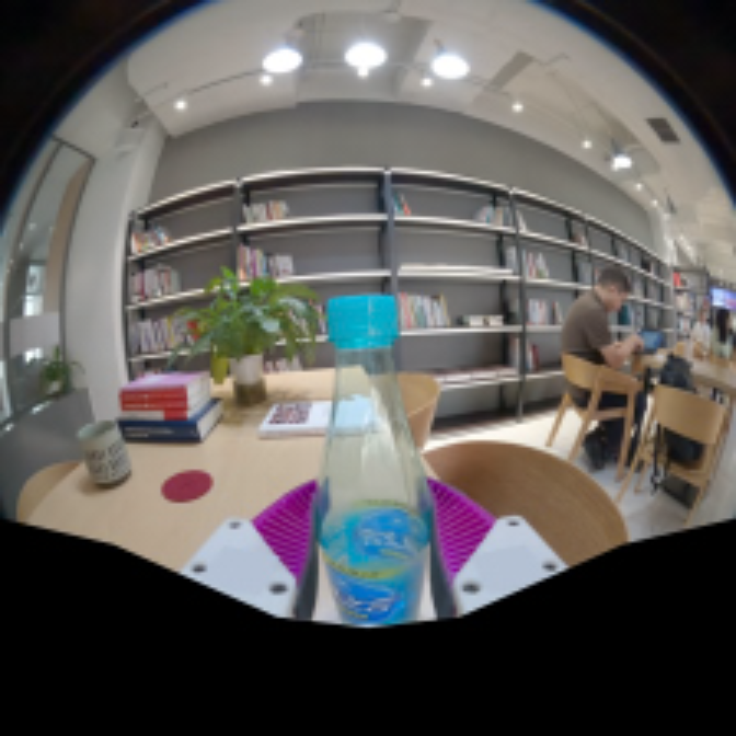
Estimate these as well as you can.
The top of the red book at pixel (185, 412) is 6.7 cm above the work surface.
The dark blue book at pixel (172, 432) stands 4.4 cm high.
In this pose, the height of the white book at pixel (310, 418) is 2.0 cm.
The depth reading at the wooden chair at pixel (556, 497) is 34.0 cm.
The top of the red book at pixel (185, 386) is 12.0 cm above the work surface.
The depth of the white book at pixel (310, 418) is 57.5 cm.
